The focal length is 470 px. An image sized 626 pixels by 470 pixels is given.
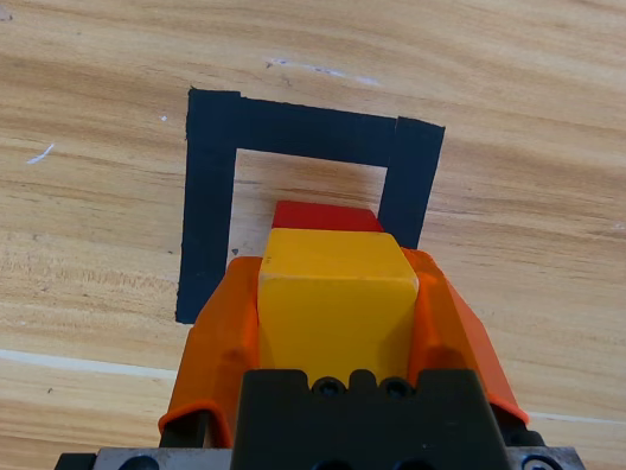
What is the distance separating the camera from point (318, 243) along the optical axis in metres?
0.131

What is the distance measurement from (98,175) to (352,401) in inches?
6.21

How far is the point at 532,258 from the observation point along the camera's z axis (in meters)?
0.206

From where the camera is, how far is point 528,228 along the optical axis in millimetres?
202

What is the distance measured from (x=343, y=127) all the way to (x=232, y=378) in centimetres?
12.0

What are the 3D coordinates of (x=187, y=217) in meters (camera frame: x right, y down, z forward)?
(-0.053, -0.007, 0.197)

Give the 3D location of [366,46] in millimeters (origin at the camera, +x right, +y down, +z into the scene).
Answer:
(21, -72, 178)

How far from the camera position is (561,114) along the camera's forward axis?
18.7 cm

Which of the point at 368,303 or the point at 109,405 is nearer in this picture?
the point at 368,303

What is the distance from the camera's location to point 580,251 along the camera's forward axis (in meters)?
0.206

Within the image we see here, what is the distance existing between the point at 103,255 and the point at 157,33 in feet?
0.311

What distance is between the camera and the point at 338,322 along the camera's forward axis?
4.51 inches

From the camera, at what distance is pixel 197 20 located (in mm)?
174

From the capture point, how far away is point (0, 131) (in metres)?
0.185

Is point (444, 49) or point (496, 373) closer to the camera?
point (496, 373)

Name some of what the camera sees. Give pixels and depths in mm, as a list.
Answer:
- red cube (326, 216): 181 mm
- black tape square (206, 209): 196 mm
- yellow cube (336, 297): 112 mm

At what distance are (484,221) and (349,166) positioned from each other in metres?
0.063

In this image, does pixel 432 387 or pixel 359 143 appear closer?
pixel 432 387
